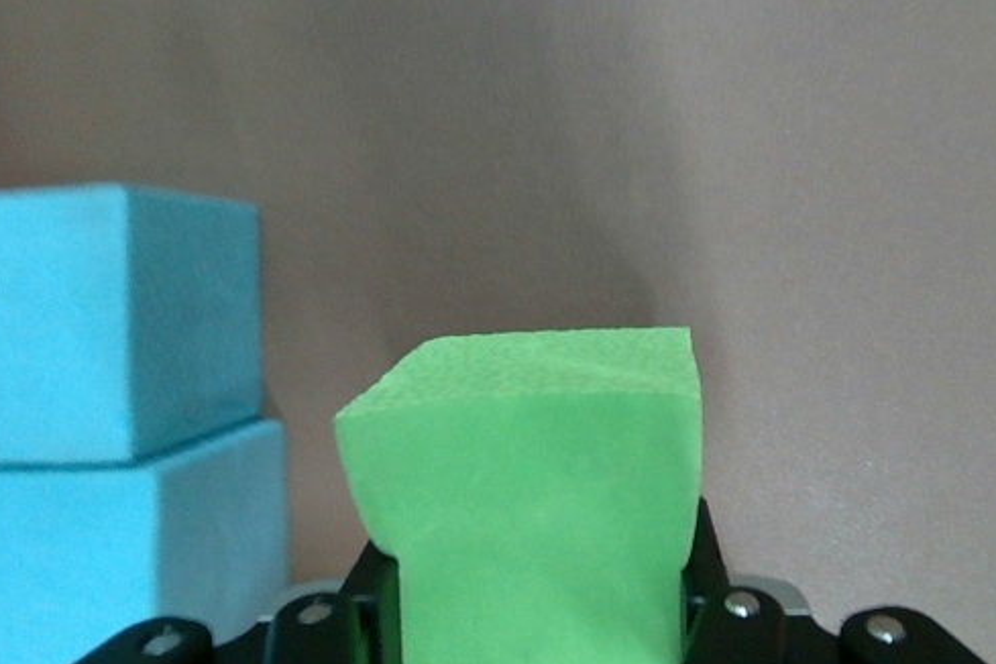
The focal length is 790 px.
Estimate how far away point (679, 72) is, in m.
0.220
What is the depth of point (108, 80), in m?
0.228
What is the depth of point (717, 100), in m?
0.219
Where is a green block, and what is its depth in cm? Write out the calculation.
Location: (522, 467)
Edges: (369, 530), (691, 530)
Size in pixels = 691 - 369 = 322 px
True size ~ 5.3 cm
Distance = focal length * true size / size in pixels = 790 * 5.3 / 322 = 13.0 cm
